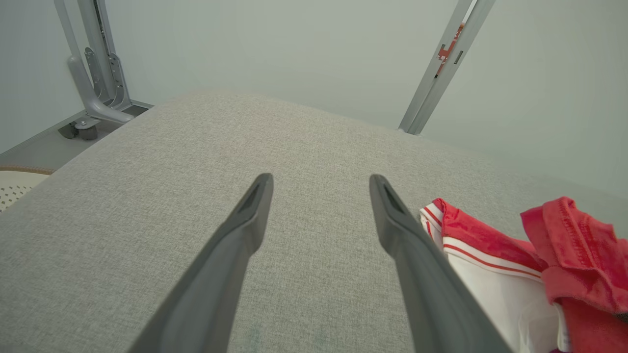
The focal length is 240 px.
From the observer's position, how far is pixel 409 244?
71mm

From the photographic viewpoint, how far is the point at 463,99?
2.261 ft

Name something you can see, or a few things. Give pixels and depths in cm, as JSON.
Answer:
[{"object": "garment", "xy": [490, 245], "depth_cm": 23.9}]

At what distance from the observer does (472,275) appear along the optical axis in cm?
22.6

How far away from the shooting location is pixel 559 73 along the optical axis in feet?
1.980

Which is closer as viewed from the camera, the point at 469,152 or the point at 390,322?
the point at 390,322

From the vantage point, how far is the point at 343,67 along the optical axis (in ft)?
2.265

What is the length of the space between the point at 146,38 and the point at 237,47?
0.299m

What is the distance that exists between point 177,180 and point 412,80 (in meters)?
0.663

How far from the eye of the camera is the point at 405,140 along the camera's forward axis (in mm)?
435

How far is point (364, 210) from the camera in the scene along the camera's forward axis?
27.1 centimetres

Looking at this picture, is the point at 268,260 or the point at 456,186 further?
the point at 456,186

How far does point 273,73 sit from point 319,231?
2.042 feet

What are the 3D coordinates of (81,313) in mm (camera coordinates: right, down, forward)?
(-165, 103, 159)

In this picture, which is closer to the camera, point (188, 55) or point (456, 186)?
point (456, 186)

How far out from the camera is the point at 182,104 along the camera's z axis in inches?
15.42

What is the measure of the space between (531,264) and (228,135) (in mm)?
383

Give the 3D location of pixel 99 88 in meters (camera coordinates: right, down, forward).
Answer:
(-0.722, -0.273, 0.782)
